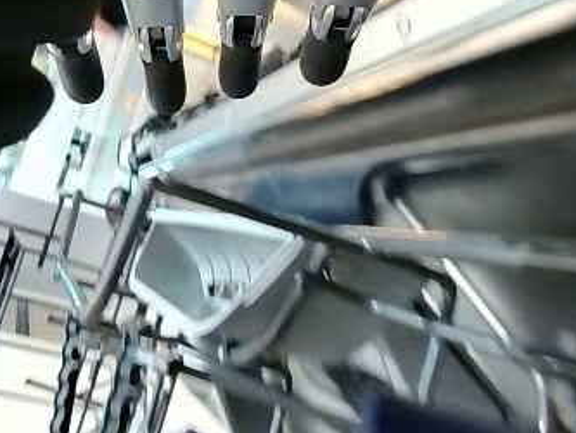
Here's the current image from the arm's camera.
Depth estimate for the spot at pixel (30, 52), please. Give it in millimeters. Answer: 61 mm
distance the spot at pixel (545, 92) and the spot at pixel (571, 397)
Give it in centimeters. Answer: 8.4 cm
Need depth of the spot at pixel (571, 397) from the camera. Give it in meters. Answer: 0.172 m
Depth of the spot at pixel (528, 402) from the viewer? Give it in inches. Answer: 7.1 in
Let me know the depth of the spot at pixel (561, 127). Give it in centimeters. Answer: 17.5 cm
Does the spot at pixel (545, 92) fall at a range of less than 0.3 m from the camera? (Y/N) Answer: Y
